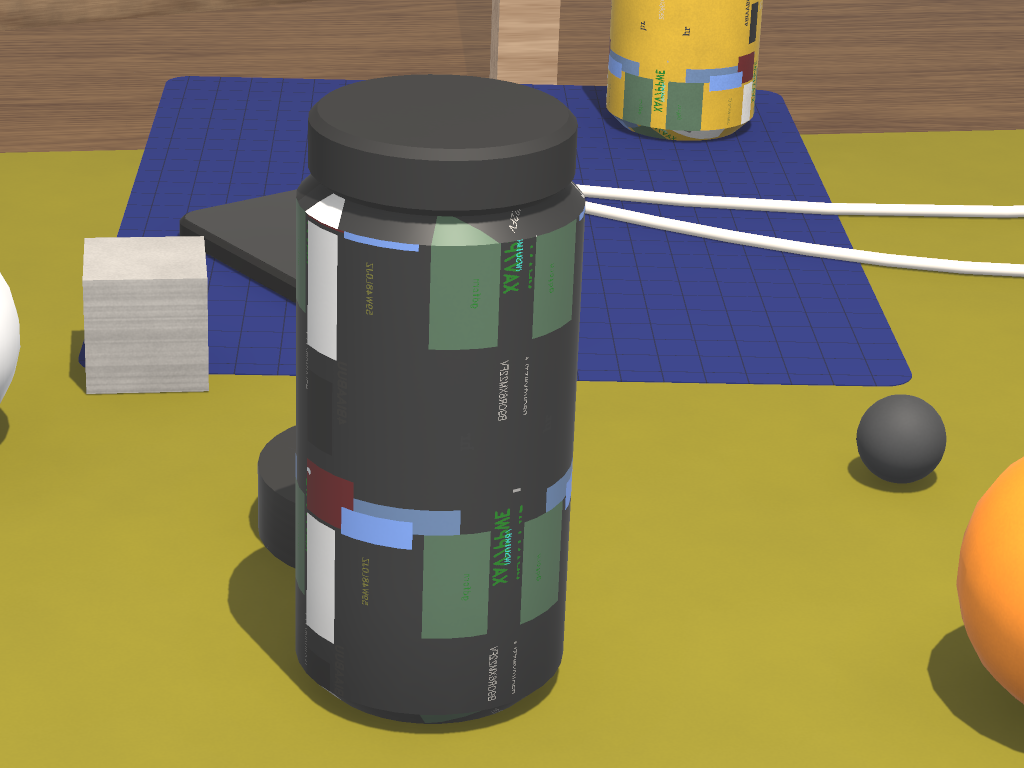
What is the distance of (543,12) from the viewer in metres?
3.563

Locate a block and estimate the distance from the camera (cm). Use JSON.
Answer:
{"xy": [145, 314], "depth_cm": 73.7}

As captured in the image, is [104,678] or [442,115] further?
[104,678]

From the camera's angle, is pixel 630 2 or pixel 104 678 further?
pixel 630 2

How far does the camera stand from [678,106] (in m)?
0.984

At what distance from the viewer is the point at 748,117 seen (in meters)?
1.002

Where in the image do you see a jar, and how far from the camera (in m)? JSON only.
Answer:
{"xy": [435, 393], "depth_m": 0.539}

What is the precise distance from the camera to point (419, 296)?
531 millimetres

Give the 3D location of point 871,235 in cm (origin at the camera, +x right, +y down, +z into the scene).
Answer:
(13.0, -5.4, 90.1)

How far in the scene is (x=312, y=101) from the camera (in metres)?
1.026

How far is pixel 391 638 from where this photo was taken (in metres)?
0.564

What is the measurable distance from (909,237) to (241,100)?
0.954 ft

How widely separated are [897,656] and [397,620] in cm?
13.4

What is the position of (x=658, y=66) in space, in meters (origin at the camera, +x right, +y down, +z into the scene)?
(0.058, -0.125, 0.980)

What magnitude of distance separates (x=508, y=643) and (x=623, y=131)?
465 mm

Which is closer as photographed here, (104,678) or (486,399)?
(486,399)

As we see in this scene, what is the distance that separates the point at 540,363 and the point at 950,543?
177 millimetres

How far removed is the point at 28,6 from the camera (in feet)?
14.608

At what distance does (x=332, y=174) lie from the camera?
0.534m
